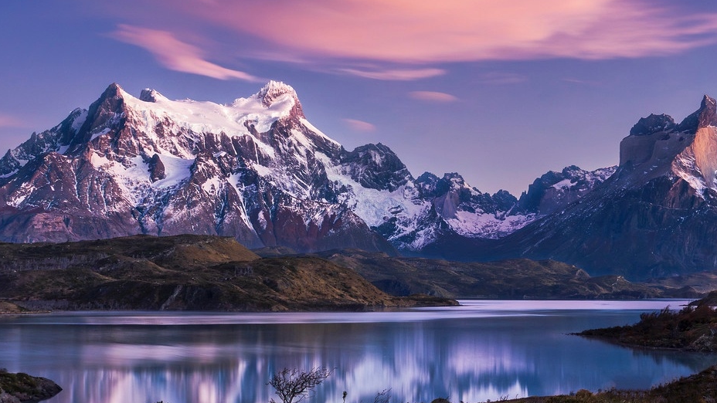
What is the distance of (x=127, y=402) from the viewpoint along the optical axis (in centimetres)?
4713

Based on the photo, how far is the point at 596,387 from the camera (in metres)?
56.6

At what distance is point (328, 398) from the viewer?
49513 millimetres

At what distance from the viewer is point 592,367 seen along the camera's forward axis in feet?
234

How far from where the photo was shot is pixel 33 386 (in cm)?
5027

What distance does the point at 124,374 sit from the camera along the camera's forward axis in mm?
60809

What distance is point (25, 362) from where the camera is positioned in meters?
68.3

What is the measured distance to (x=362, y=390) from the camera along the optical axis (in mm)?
54680

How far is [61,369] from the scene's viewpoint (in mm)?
63623
